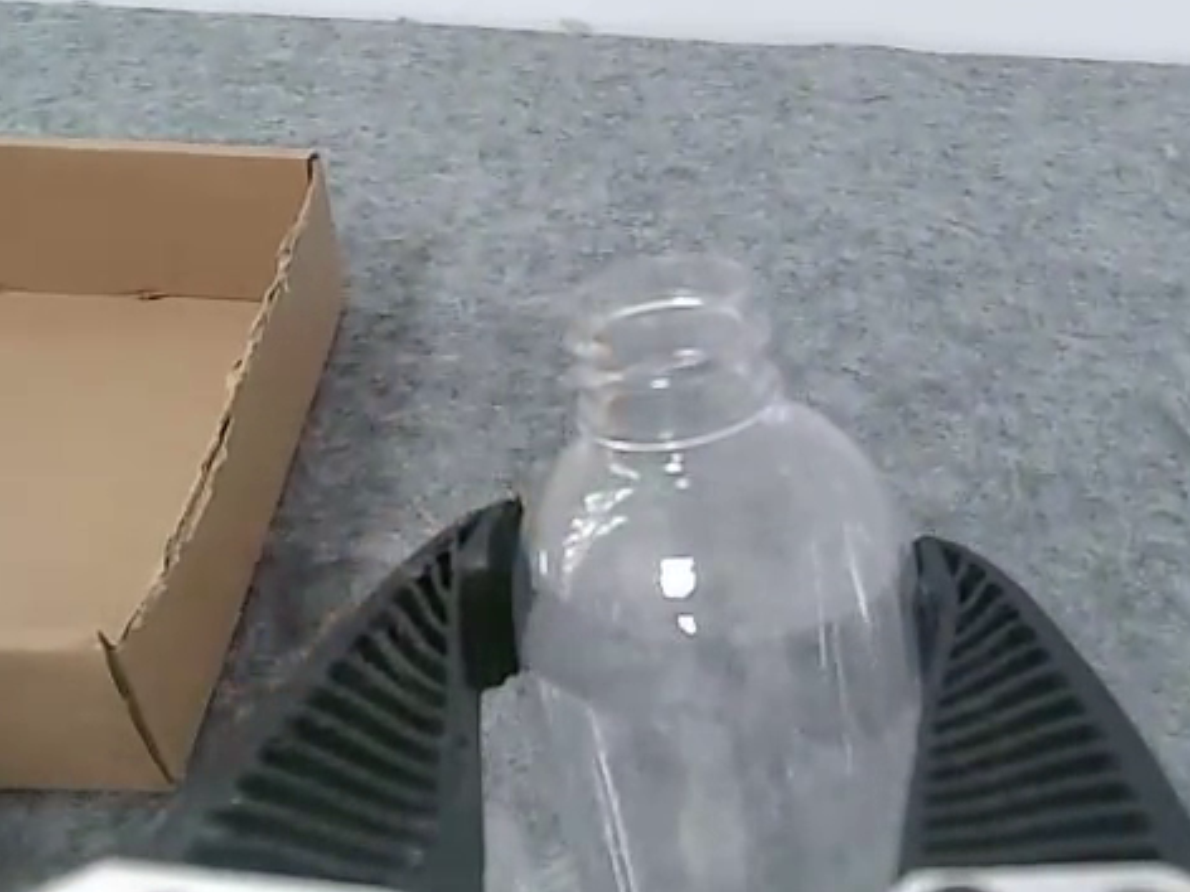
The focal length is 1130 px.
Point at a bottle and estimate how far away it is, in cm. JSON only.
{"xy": [722, 628], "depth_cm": 11.7}
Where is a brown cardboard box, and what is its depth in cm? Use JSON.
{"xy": [122, 306], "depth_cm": 32.7}
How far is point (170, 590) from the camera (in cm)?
21.1
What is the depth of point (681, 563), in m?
0.120
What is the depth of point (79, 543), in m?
0.269
